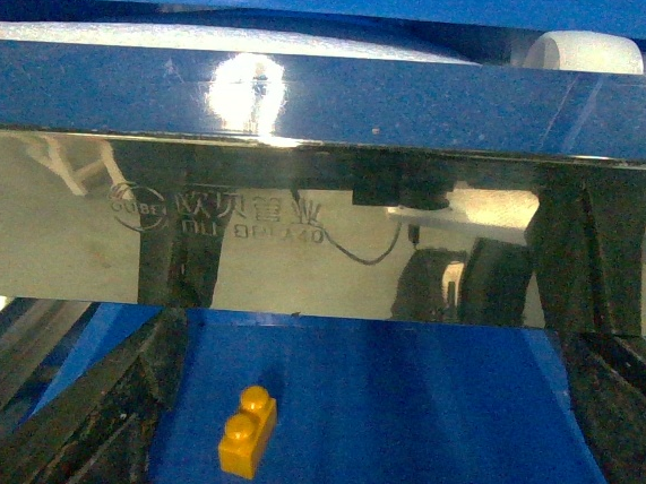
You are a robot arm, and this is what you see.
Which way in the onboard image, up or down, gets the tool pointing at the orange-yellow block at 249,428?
down
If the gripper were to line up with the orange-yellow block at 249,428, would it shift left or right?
left
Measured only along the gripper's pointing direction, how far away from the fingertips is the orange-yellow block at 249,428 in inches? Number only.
7.6
